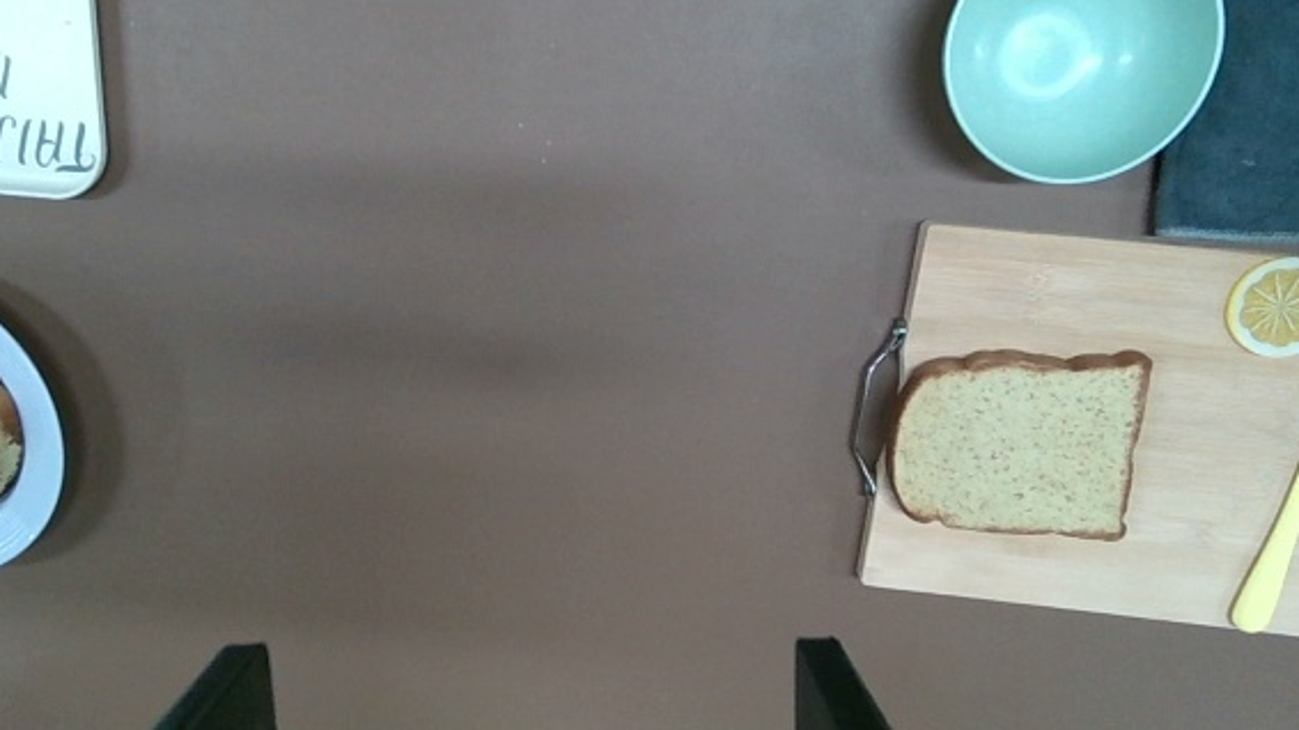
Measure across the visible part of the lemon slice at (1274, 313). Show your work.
True span ≈ 5.7 cm
Opposite edges: (1274, 260), (1274, 356)
Apparent span = 356 − 260 = 96 px
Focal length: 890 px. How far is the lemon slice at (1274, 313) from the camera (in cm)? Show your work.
Depth = focal length × true span ÷ apparent span = 890 × 5.7 ÷ 96 = 52.8 cm
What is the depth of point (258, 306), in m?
0.570
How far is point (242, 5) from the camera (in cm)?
52.1
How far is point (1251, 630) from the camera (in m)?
0.554
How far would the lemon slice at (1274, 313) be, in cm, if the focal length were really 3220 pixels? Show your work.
Depth = focal length × true span ÷ apparent span = 3220 × 5.7 ÷ 96 = 191.2 cm
